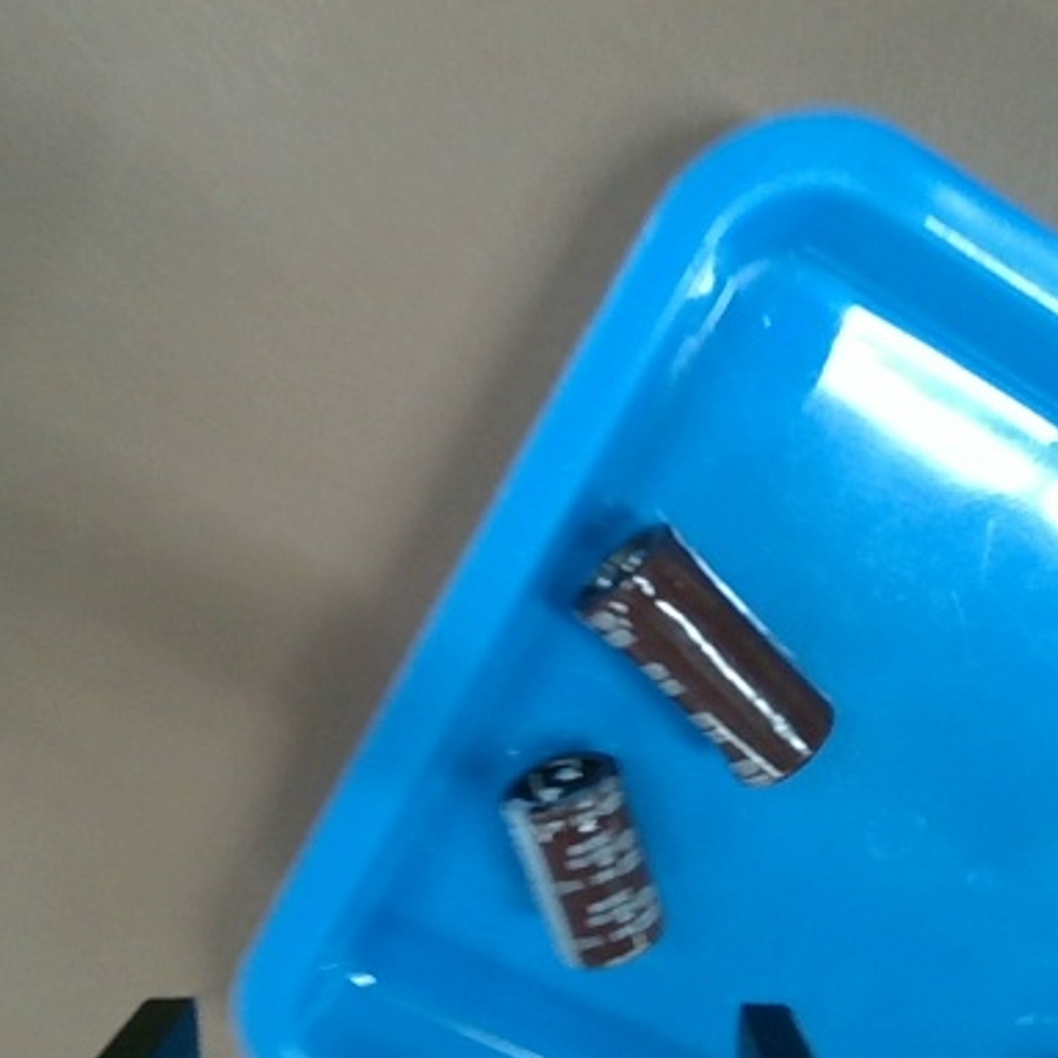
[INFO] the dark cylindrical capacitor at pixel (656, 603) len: 0.064 meters.
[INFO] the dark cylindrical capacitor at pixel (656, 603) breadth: 0.025 meters.
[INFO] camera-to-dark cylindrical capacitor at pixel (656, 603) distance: 0.233 meters.
